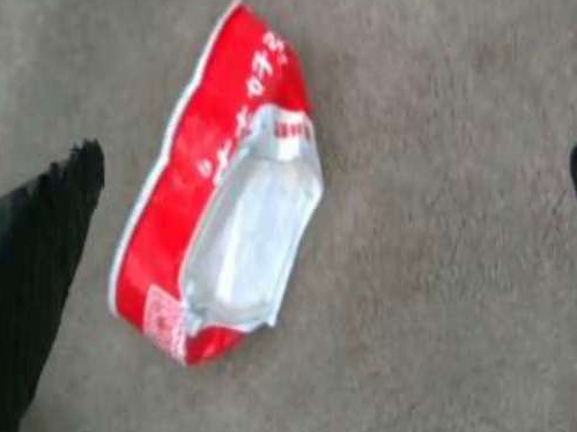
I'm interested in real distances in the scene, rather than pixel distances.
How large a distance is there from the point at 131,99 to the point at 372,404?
230 millimetres

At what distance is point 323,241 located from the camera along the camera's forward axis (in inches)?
14.39

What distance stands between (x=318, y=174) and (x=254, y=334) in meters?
0.090

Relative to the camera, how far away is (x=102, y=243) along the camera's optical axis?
40.0 centimetres

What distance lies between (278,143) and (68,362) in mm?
191

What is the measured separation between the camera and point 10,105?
1.403ft

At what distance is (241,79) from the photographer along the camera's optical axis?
32.9 cm

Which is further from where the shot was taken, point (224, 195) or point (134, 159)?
point (134, 159)

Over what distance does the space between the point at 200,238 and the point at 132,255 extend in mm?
41

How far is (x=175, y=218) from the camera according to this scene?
0.331 m

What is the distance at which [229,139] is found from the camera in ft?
1.077

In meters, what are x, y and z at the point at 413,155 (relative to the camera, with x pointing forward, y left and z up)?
(0.358, -0.080, 0.030)

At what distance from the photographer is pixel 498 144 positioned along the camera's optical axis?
1.138 feet

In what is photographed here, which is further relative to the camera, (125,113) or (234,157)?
(125,113)

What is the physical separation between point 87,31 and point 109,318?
0.161 meters

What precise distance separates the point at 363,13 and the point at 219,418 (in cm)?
22.2

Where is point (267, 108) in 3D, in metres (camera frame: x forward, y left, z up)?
(0.328, 0.012, 0.048)

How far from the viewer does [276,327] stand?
368mm

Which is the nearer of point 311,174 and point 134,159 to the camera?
point 311,174

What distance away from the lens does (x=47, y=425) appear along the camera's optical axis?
15.61 inches

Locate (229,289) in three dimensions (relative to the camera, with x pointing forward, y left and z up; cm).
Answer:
(33.8, 3.5, -3.2)
